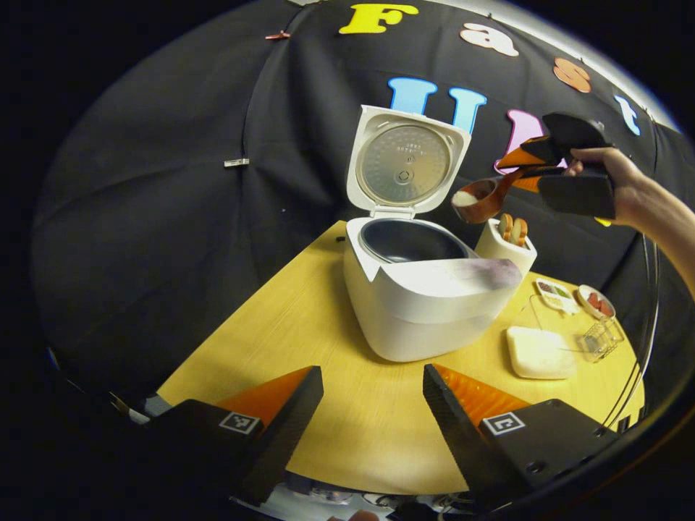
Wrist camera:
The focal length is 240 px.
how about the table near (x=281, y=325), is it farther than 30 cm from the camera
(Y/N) Y
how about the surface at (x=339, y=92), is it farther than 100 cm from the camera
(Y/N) N
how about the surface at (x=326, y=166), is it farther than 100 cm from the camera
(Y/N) N
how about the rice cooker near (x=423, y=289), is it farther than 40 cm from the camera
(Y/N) N
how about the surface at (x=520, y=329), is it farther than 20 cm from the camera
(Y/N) Y
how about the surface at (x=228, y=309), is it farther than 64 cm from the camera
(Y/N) Y
